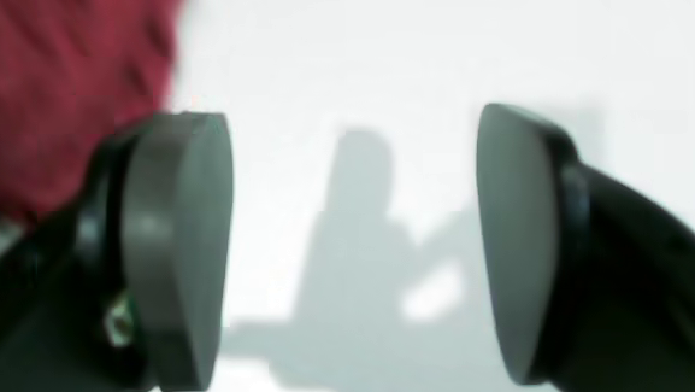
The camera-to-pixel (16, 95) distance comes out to 21.9cm.
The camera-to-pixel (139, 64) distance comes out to 22.7cm.
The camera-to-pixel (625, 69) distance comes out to 23.3cm.
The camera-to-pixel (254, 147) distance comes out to 22.7cm.
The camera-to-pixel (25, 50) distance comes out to 21.9cm.
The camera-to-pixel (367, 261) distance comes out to 22.5cm.
